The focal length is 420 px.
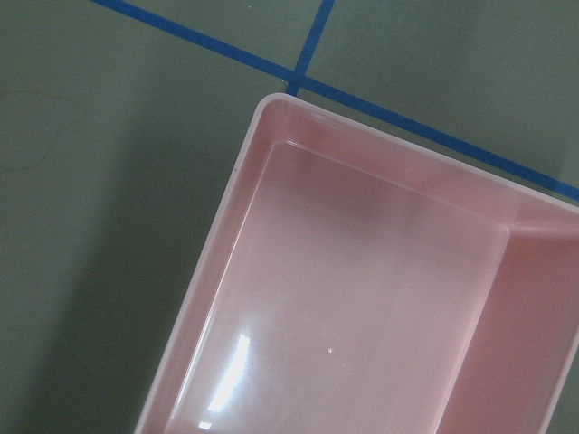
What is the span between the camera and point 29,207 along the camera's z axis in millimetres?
349

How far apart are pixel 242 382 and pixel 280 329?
5.5 centimetres

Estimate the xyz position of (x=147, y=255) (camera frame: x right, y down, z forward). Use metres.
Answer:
(-0.120, 0.033, 0.352)

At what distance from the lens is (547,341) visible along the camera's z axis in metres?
0.286

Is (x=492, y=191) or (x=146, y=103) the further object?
(x=146, y=103)

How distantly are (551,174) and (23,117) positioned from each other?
1.481 feet

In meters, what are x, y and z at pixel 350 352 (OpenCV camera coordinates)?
(0.051, 0.116, 0.356)

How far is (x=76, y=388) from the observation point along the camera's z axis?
13.85 inches

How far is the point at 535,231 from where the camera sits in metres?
0.329

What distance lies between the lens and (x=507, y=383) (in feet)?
1.005

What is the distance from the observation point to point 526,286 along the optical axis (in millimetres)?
324

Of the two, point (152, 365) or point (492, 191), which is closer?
point (492, 191)

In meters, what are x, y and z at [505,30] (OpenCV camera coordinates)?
(0.184, -0.159, 0.358)

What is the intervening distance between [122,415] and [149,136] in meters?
0.236

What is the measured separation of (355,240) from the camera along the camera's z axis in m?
0.355

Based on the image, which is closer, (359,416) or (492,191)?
(492,191)

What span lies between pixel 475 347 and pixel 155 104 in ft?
1.110

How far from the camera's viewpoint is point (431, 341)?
35.8cm

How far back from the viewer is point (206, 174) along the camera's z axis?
13.85 inches

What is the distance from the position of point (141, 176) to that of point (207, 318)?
0.431ft

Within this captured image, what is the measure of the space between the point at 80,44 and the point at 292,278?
0.263 m
